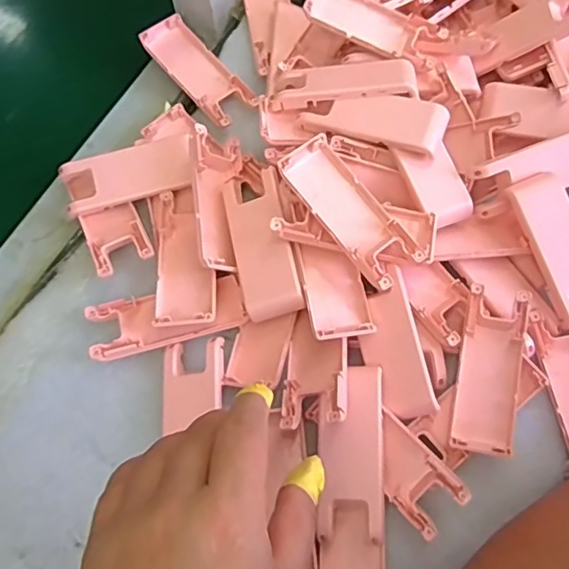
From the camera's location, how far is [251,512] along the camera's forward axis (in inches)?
8.16

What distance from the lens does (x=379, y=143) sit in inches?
15.45

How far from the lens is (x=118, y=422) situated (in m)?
0.373

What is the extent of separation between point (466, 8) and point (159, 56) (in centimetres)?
25.5

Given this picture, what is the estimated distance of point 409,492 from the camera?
13.38 inches

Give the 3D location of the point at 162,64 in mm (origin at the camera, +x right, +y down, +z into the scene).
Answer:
(-94, -172, 454)

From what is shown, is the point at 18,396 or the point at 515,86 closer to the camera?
the point at 18,396

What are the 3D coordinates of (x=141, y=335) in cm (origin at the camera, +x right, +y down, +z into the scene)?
(-9.2, 3.3, 37.7)

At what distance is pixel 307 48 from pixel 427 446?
314 mm

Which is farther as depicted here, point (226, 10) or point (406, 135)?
point (226, 10)

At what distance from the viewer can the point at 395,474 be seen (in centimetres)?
34.5

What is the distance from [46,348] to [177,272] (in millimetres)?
97

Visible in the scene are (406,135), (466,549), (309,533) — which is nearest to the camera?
(309,533)

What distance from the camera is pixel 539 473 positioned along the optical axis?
1.161 feet

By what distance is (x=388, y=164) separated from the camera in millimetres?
393

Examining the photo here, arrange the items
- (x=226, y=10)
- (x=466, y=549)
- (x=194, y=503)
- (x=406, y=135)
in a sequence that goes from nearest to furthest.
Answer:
(x=194, y=503)
(x=466, y=549)
(x=406, y=135)
(x=226, y=10)

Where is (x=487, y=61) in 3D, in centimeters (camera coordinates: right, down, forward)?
(15.6, -17.1, 43.1)

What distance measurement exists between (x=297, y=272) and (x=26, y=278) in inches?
7.77

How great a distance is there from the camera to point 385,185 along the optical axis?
1.290 feet

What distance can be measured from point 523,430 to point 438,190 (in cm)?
17.0

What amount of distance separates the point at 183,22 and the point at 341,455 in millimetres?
359

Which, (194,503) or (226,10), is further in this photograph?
(226,10)

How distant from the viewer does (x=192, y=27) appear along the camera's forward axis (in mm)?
474
